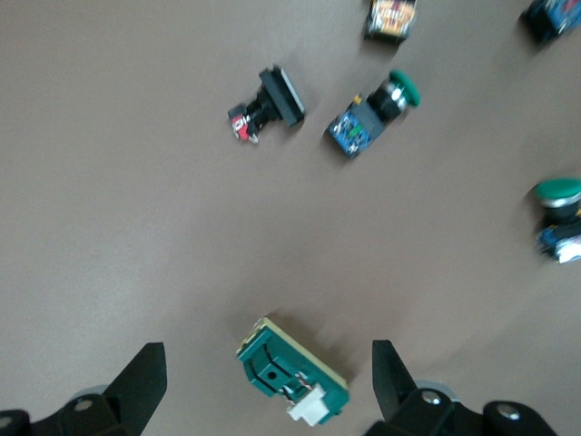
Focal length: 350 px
Work out how far the switch at column 292, row 371 is from the camera's viewpoint. Measure in cm. Just the number.
33.1
Give me the range from the camera to pixel column 282, row 139. Measure in cm. Just the number.
32.5
